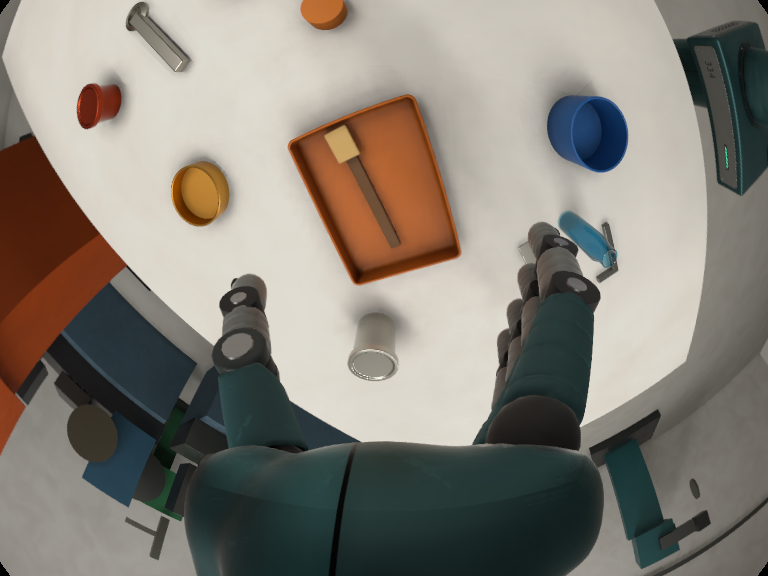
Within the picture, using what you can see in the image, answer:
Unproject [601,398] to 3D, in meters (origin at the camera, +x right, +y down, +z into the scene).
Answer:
(0.560, 0.285, 0.544)

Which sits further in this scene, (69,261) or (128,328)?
(128,328)

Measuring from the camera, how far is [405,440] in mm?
632

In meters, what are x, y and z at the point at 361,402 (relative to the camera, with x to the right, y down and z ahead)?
(-0.045, 0.227, 0.532)

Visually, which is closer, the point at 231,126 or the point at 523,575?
the point at 523,575

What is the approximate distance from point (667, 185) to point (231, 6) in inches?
23.74

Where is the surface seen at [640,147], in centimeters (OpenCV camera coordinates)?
(33.1, -18.1, 22.7)

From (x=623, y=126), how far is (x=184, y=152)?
50.1cm

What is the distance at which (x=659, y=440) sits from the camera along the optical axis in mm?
3098

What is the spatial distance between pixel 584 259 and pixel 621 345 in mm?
276

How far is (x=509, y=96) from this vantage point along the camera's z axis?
0.226 metres

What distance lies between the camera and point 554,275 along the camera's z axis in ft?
0.252

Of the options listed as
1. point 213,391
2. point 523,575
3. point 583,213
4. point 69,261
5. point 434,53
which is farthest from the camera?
point 213,391

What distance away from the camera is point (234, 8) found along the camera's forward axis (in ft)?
0.548

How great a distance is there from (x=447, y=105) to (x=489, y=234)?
0.156 meters

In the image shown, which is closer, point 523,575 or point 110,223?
point 523,575

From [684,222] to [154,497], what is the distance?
10.988 ft

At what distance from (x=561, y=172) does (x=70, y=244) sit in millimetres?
1197

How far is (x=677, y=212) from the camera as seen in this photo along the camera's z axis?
265 mm

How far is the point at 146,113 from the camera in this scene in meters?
0.226

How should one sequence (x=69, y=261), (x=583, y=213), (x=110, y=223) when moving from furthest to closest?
(x=69, y=261) > (x=110, y=223) > (x=583, y=213)

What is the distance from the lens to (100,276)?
78.5 centimetres

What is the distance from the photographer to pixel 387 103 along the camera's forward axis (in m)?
0.218
